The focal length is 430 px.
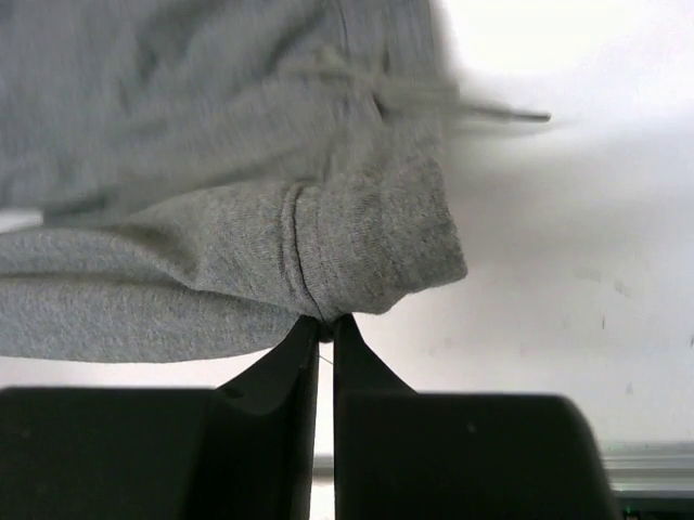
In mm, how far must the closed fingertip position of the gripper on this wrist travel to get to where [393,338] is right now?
177

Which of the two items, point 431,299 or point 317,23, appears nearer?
point 317,23

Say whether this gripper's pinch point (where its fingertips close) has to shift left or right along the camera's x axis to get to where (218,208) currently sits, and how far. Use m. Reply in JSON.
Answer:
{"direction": "left", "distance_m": 0.040}

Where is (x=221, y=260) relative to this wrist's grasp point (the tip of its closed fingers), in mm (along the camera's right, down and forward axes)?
(-38, -19, 1)

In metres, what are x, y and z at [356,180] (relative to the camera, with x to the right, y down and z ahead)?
(0.003, -0.027, 0.131)

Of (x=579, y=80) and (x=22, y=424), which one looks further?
(x=579, y=80)

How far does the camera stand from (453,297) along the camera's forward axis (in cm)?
29.1

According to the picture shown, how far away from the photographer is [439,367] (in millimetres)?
318

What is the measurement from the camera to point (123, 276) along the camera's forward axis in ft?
0.645

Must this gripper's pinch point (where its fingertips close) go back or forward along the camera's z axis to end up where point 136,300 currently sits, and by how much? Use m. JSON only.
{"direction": "forward", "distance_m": 0.037}

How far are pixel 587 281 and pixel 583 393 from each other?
3.49 inches

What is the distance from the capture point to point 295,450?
6.1 cm

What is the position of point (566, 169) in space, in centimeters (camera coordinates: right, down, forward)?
(12.4, -5.5, 23.8)

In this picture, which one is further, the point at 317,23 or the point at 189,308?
the point at 317,23

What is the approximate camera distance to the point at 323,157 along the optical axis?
0.250 meters

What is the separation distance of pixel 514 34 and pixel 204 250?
190 millimetres

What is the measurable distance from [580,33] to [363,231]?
0.174 metres

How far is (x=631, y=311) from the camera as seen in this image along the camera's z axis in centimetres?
26.2

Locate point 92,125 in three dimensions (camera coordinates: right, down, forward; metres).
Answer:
(-0.179, -0.100, 0.296)

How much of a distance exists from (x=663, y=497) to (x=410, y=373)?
0.209 metres

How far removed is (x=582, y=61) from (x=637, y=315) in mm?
156

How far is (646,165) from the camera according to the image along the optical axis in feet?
0.744

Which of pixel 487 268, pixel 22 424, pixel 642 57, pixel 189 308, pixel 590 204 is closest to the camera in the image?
pixel 22 424

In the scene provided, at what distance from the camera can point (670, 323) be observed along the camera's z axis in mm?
258

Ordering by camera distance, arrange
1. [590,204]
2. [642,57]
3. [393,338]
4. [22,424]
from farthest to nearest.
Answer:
[393,338] > [590,204] > [642,57] > [22,424]

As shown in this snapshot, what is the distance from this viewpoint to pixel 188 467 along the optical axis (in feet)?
0.100

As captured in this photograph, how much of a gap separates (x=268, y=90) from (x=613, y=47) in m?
0.184
